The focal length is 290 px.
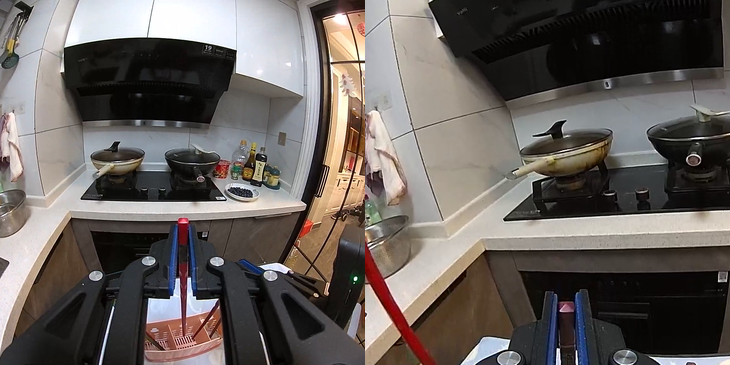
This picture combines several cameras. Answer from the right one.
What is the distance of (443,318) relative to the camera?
664 millimetres

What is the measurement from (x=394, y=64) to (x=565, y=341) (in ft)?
3.042

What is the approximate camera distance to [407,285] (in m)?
0.664

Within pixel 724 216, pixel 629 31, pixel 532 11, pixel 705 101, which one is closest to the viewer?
pixel 724 216

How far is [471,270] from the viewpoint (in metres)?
0.792

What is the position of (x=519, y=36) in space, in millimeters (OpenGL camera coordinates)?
(-100, 502, -920)

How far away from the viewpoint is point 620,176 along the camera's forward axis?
3.462 feet

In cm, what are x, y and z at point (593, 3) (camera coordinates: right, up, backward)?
(12.2, 53.1, -73.9)

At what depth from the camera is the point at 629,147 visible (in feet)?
3.871

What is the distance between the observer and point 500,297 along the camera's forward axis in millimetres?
904

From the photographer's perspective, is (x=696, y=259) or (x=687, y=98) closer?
(x=696, y=259)

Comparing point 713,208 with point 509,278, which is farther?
point 509,278

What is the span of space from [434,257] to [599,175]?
0.635 m

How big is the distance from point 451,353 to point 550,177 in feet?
2.186

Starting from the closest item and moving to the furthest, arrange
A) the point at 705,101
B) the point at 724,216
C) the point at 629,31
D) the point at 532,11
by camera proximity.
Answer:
the point at 724,216, the point at 532,11, the point at 629,31, the point at 705,101

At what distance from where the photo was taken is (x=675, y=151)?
0.755 metres

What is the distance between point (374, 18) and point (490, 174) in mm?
761

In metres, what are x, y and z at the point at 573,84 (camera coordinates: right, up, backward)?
(0.094, 0.390, -1.117)

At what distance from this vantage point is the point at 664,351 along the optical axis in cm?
75.0

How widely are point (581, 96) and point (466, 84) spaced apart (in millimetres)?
462

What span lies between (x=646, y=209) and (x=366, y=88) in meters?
0.978

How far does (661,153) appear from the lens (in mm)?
832
